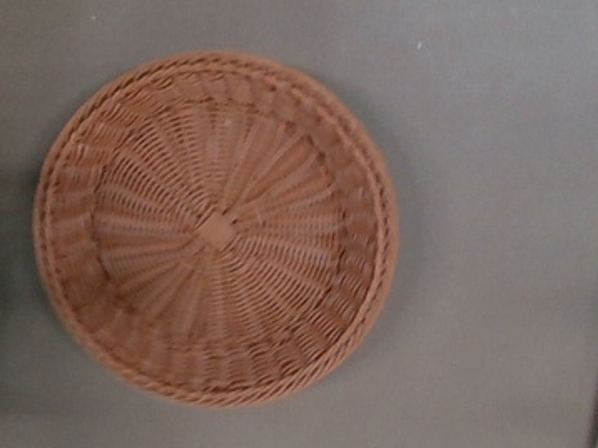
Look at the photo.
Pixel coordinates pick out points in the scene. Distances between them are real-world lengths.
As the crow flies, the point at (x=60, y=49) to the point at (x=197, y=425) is 36.6 cm.
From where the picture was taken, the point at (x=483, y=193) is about 56.8 cm away.
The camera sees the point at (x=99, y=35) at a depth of 53.1 cm.
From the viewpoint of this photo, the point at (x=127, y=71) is 53.8 cm away.
